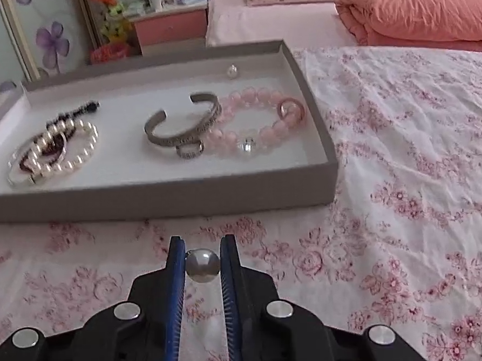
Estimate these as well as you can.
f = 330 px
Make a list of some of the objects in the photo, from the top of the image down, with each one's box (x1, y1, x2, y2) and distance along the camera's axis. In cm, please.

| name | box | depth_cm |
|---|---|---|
| pink nightstand | [130, 2, 207, 56] | 184.6 |
| red basket | [91, 42, 132, 64] | 195.1 |
| silver ring | [144, 92, 222, 148] | 25.3 |
| white pearl bracelet | [26, 119, 98, 182] | 26.7 |
| silver ring | [175, 139, 204, 160] | 25.5 |

